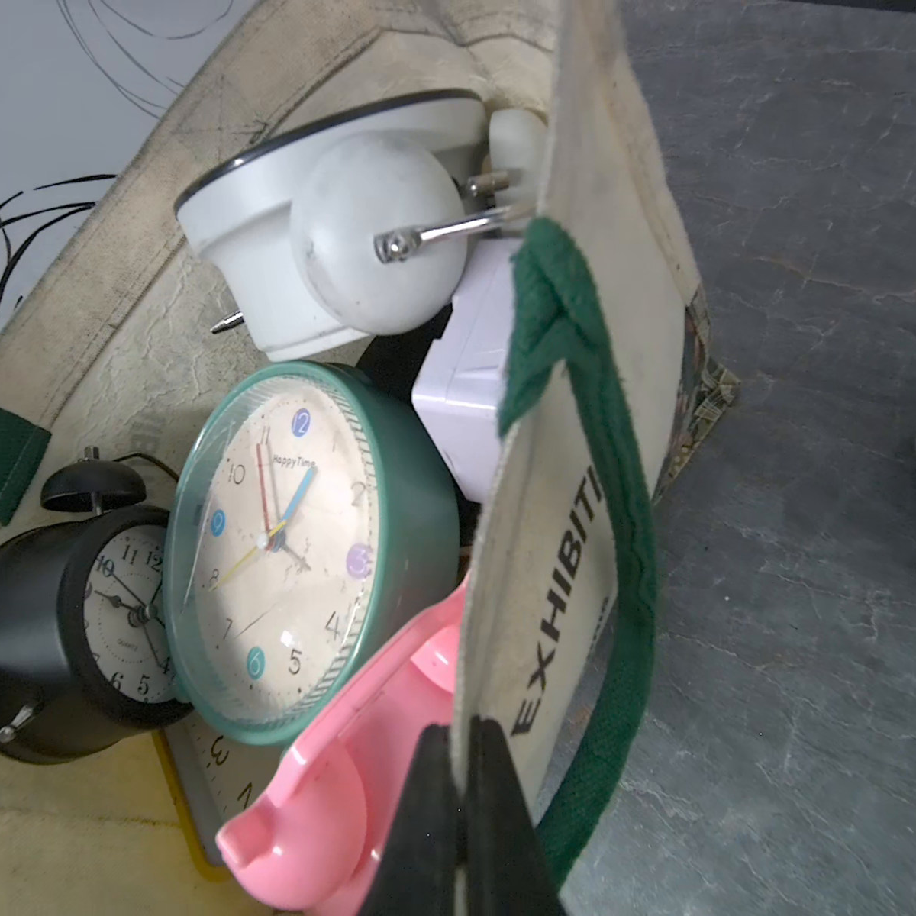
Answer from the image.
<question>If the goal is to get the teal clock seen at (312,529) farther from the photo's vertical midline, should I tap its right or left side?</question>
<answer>right</answer>
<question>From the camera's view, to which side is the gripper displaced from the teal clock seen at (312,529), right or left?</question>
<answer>right</answer>
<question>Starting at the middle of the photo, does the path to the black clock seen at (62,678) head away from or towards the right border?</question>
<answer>away from</answer>
